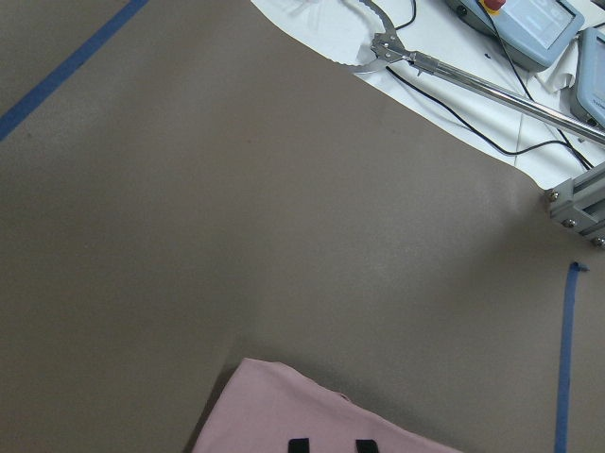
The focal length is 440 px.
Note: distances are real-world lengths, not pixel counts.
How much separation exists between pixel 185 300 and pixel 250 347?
0.045m

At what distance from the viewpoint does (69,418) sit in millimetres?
204

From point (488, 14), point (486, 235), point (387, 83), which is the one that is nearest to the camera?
point (486, 235)

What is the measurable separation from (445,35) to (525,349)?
0.483m

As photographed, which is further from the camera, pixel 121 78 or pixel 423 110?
pixel 423 110

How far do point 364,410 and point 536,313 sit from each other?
166 mm

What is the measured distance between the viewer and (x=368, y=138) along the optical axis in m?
0.346

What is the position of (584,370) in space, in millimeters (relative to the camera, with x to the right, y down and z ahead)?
(210, 106, 326)

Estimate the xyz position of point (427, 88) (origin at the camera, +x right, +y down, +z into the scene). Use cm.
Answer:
(16.0, -18.1, 56.3)

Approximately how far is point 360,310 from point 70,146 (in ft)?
0.664

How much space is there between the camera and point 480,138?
563 millimetres

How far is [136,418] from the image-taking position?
0.214 meters

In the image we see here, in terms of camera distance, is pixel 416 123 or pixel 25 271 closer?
pixel 25 271

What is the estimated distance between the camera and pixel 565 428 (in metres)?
0.299

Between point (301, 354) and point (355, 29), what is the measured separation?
45.3cm

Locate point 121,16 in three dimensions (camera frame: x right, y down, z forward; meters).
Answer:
(-0.128, -0.151, 0.310)

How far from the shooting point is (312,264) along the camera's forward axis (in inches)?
11.14

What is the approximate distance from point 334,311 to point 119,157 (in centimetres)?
16.2

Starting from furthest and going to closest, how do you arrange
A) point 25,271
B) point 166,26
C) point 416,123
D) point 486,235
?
point 416,123
point 486,235
point 166,26
point 25,271

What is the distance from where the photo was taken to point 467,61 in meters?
0.620

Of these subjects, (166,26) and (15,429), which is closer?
(15,429)

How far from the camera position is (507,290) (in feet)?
1.090

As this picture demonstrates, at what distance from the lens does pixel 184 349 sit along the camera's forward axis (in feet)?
0.770
